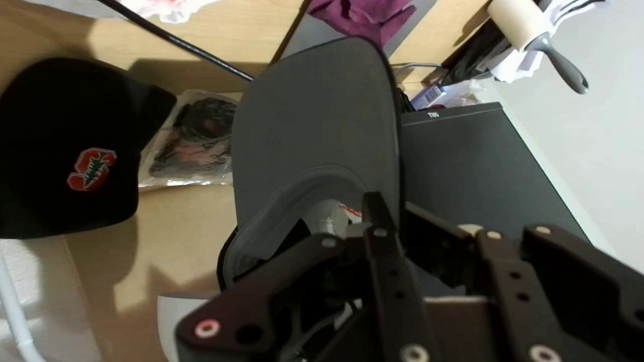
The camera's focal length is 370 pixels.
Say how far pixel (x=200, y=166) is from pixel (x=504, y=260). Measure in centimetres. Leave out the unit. 53
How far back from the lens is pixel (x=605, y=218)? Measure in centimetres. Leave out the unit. 113
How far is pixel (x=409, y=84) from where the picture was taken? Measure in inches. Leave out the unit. 33
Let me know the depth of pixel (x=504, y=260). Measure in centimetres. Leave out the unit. 10
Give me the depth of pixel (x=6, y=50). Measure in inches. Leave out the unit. 12
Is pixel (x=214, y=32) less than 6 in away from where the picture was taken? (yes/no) no
